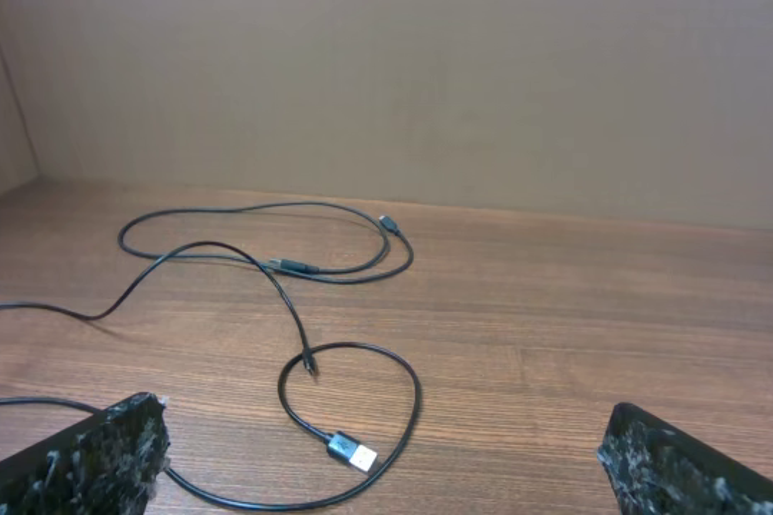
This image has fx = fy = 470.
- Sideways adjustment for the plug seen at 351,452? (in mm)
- Probably 24 millimetres to the left.
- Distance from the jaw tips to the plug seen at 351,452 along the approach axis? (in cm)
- About 13.0 centimetres along the axis.
